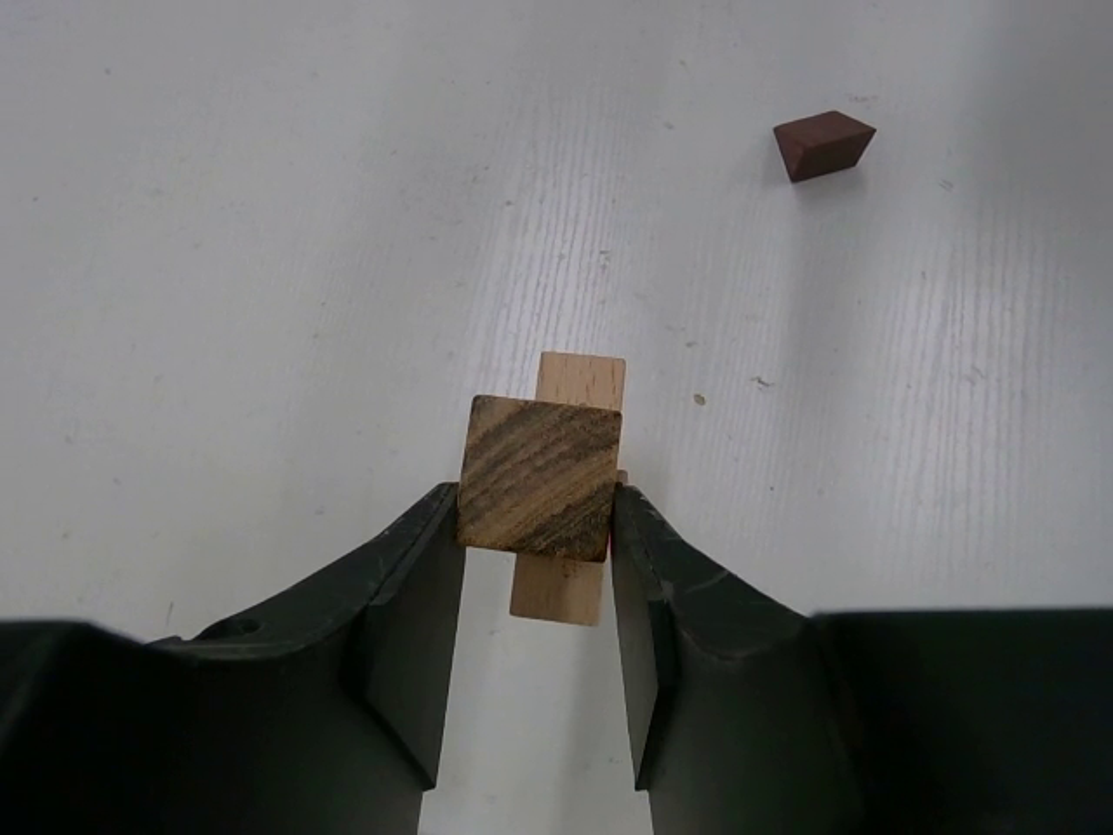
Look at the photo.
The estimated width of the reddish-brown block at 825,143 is 1.0 inches.
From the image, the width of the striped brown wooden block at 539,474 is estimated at 1.1 inches.
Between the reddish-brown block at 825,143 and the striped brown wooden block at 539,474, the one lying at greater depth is the reddish-brown block.
